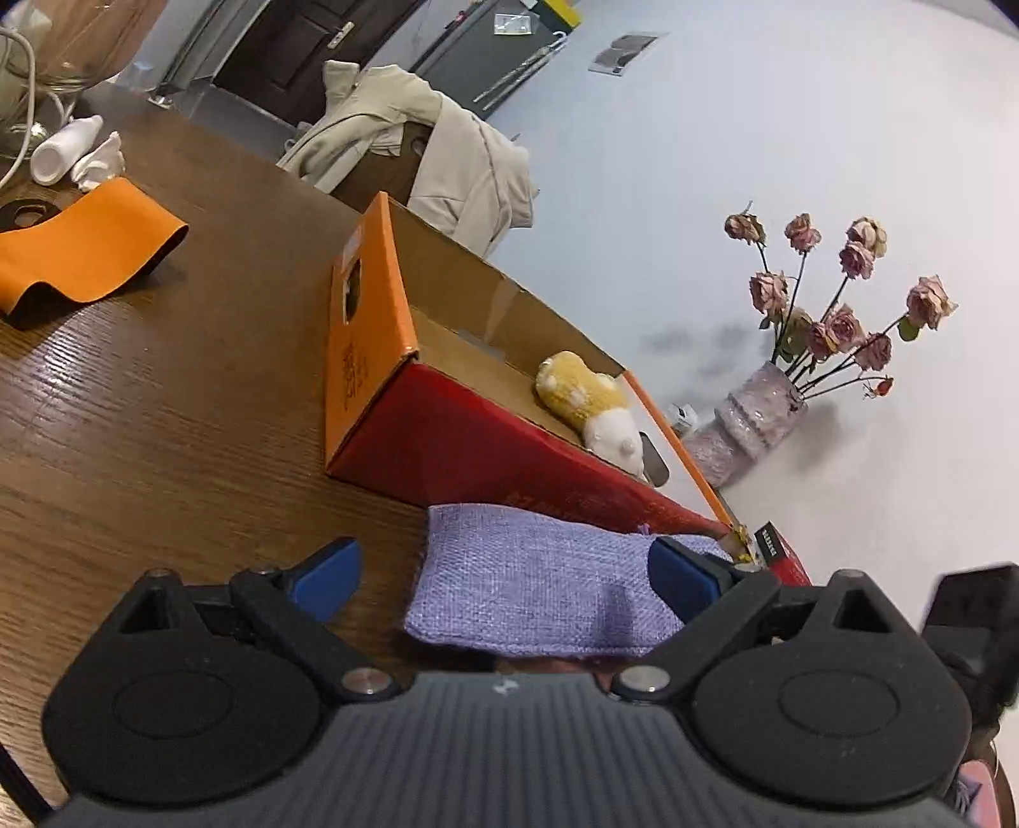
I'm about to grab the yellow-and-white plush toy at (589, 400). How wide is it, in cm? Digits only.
6.0
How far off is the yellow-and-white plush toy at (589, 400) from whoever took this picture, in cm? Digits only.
44.6
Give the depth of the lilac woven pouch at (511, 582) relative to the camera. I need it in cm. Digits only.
16.4
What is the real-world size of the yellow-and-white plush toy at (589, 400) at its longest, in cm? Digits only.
12.7
